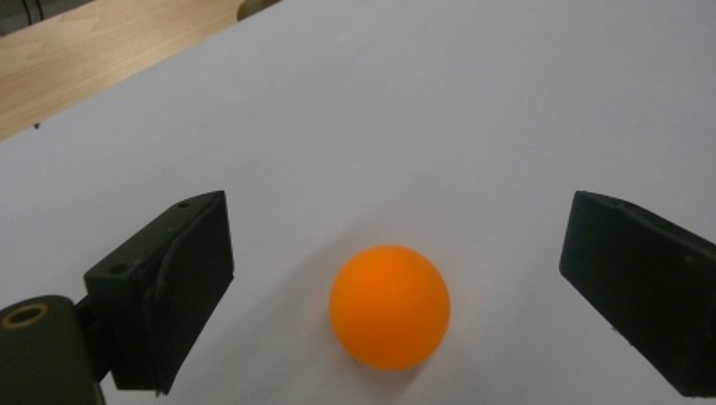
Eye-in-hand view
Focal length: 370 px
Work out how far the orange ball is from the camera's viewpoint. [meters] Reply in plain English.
The distance from the camera to the orange ball is 0.110 metres.

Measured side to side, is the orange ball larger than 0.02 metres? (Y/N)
Y.

